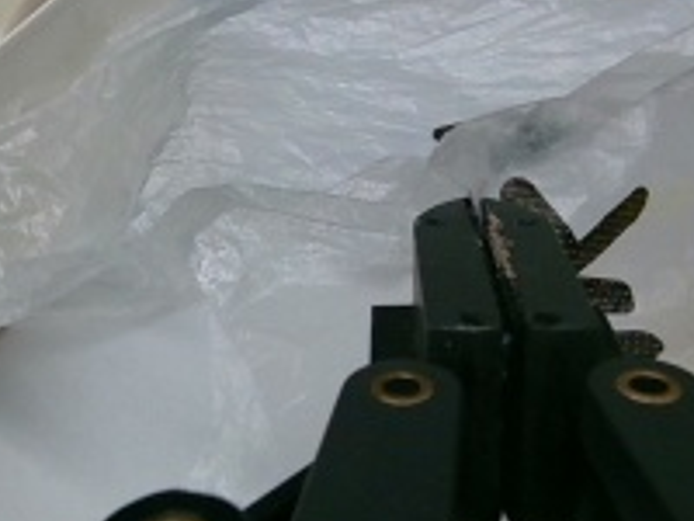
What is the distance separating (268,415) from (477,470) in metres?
0.171

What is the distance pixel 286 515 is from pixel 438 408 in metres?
0.015

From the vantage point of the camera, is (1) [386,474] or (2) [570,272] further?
(2) [570,272]

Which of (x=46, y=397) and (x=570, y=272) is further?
(x=46, y=397)

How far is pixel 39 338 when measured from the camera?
28.9 cm

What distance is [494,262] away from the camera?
92 millimetres

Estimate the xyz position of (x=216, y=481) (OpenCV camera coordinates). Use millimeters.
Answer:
(-38, 66, 235)

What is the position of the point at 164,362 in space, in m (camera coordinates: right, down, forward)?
(-0.062, 0.035, 0.266)

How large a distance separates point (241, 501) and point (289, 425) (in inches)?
1.01

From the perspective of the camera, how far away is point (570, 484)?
0.251 feet

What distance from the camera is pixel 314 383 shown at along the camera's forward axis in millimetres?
245

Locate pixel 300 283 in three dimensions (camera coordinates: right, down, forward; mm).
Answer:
(-16, 7, 265)

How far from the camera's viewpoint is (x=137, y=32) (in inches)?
10.84

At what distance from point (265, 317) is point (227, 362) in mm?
20

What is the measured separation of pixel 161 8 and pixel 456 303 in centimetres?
23.8

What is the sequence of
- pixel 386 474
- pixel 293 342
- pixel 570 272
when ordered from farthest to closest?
1. pixel 293 342
2. pixel 570 272
3. pixel 386 474

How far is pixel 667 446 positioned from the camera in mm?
60

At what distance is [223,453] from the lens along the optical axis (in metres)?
0.239

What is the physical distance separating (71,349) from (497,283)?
0.752 ft

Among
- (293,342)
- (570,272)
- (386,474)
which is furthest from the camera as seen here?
(293,342)

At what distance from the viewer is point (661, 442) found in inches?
2.38

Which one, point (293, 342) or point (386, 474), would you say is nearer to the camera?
point (386, 474)

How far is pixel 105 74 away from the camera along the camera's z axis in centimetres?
26.9
